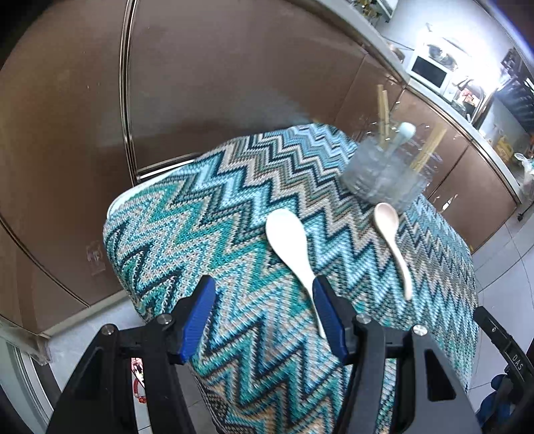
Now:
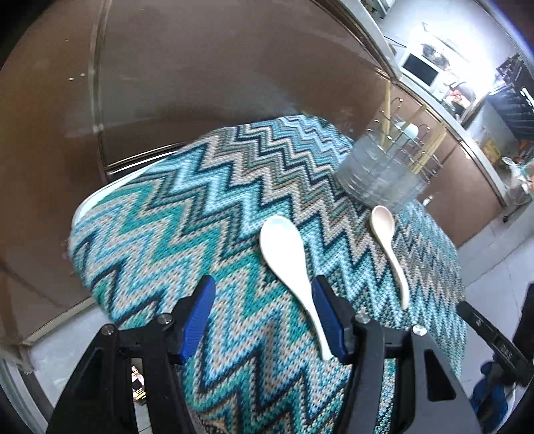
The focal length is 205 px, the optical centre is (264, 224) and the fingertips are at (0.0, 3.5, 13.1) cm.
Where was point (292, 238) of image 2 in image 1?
[297, 229]
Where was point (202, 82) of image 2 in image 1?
[217, 98]
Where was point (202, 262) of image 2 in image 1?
[216, 245]
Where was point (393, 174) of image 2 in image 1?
[394, 172]
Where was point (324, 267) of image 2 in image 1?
[325, 255]
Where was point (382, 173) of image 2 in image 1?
[383, 172]
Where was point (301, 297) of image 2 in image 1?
[302, 280]
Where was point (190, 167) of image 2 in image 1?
[209, 171]
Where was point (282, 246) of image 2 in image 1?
[287, 235]
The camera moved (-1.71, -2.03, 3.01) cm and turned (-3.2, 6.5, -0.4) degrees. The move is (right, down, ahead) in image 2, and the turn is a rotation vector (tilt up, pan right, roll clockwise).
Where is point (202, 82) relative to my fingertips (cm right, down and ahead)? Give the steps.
In image 1: (217, 98)
Lens distortion: too large to triangulate
Estimated depth ≈ 21.8 cm
Right of the camera ≈ -8.4 cm
Down from the camera ≈ -19.1 cm
From the fingertips = (right, down, depth) − fingertips = (-8.4, -19.1, 21.8) − (0.0, 3.5, 13.1) = (-8.4, -22.6, 8.7) cm
Between the fingers? no
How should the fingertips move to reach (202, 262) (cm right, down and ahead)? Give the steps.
In image 1: (216, 245)
Lens distortion: small
Without the rotation = (216, 245) rotated by (3.2, -6.5, 0.4) degrees = (191, 234)
Parallax in y = 234 − 262 = -28 px
Pixels from centre = 234 − 224 = 10 px
Depth = (focal length × move down − pixels from centre × move ahead) ÷ parallax = (205 × (-2.03) − 10 × 3.01) ÷ (-28) = (-416.15 − 30.1) ÷ (-28) = -446.25 ÷ (-28) = 15.9 cm
Right of the camera ≈ -5.0 cm
Down from the camera ≈ 3.0 cm
From the fingertips = (right, down, depth) − fingertips = (-5.0, 3.0, 15.9) − (0.0, 3.5, 13.1) = (-5.0, -0.5, 2.8) cm
Between the fingers? no
